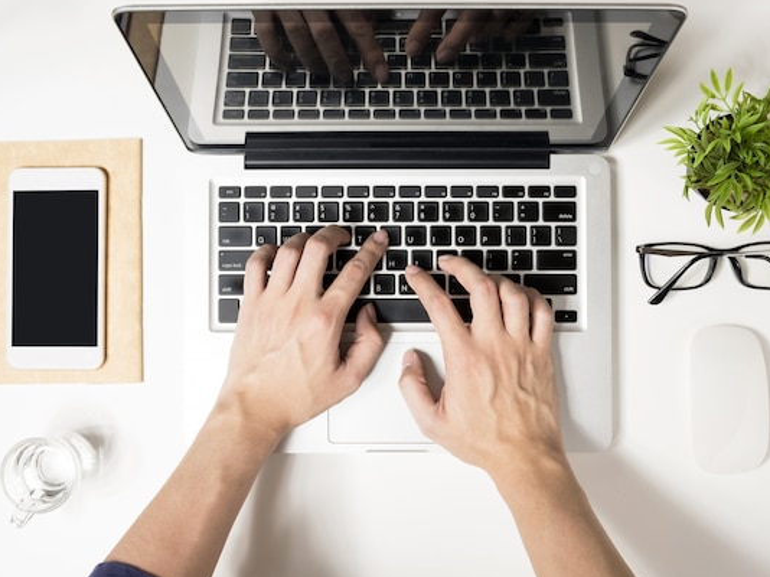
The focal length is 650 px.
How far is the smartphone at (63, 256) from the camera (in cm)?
77.6
